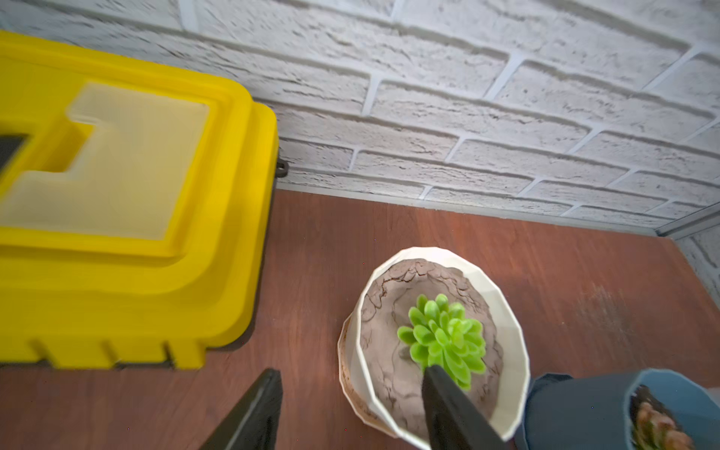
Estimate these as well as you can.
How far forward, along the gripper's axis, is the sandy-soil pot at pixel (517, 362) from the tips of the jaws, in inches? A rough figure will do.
3 inches

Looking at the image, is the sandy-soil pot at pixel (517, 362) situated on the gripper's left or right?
Right

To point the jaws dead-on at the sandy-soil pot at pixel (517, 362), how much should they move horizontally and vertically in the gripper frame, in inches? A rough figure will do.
Right: 5 inches and down: 4 inches

